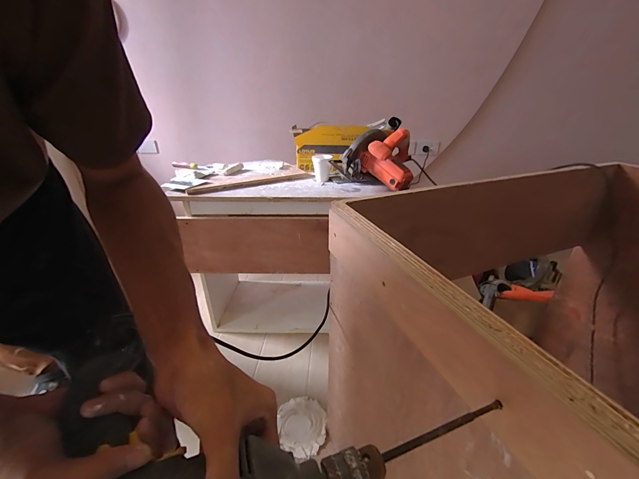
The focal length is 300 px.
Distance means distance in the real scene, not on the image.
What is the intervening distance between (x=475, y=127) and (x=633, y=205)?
33.88 inches

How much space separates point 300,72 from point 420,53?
631 millimetres

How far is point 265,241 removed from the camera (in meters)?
1.06

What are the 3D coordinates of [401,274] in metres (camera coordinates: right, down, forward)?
(0.103, 0.043, 0.371)

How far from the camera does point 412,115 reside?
1564mm

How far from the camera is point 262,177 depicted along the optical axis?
1132 mm

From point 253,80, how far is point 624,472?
77.19 inches

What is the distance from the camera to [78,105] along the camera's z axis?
238mm

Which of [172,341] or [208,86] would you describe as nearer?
[172,341]

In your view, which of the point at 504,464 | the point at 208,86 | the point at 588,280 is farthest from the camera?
the point at 208,86

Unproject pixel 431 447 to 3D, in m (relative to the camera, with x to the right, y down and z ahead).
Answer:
(0.152, 0.284, 0.406)

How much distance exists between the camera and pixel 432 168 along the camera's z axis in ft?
5.55

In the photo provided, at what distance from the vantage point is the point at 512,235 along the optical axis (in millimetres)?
751

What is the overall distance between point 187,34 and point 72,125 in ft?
6.17

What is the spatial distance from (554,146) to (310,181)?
114.7cm

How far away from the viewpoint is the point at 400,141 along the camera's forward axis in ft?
3.24

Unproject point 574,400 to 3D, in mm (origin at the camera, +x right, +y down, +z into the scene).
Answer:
(185, 117, 216)

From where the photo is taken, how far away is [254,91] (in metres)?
1.75

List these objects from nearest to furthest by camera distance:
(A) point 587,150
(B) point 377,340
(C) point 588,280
(B) point 377,340 → (C) point 588,280 → (A) point 587,150

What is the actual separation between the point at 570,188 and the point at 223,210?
101.6 centimetres

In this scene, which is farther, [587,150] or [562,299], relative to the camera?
[587,150]

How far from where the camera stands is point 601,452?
198mm

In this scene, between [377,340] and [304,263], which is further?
[304,263]
